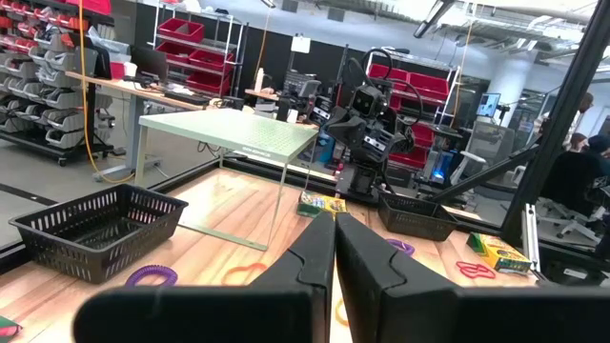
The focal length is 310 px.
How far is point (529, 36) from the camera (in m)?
3.787
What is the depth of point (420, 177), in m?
3.874
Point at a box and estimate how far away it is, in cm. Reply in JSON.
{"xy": [498, 253], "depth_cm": 59.4}
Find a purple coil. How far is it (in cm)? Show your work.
Location: (155, 270)
Endpoints: (132, 275), (176, 275)
Span in the image = 176 - 132 = 44 px
True span ≈ 4.8 cm
Distance from the camera = focal length · true span / span in the image = 310 · 4.8 / 44 = 33.8 cm
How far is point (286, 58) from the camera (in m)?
4.009
